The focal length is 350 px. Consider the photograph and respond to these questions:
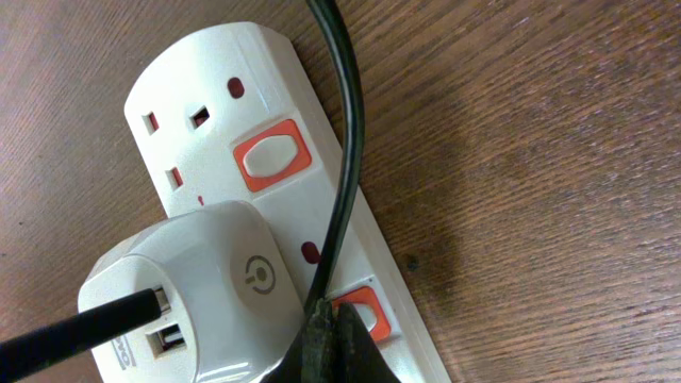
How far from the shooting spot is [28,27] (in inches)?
8.51

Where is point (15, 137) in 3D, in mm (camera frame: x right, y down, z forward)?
(-228, -37, 242)

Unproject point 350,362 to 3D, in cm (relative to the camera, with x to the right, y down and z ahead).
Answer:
(0.2, 3.0, 6.1)

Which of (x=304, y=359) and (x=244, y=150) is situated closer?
(x=304, y=359)

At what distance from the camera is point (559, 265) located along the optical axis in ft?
0.322

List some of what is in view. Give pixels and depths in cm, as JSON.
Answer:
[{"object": "white cube adapter", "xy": [197, 293], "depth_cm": 7.9}]

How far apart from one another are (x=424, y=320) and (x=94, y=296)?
10.2 centimetres

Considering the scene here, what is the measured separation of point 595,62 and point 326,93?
0.078m

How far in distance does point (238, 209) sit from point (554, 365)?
0.338ft

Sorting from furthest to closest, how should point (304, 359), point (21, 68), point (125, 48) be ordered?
point (21, 68) > point (125, 48) > point (304, 359)

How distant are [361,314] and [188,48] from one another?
0.332 feet

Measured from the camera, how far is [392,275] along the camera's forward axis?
106 millimetres

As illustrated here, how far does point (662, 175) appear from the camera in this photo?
0.085 metres

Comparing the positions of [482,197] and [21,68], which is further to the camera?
[21,68]

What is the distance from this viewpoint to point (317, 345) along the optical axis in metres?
0.067

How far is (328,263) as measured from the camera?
0.314ft

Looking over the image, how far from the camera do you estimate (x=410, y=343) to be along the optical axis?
99mm

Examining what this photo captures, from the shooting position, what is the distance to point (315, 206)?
0.334 feet
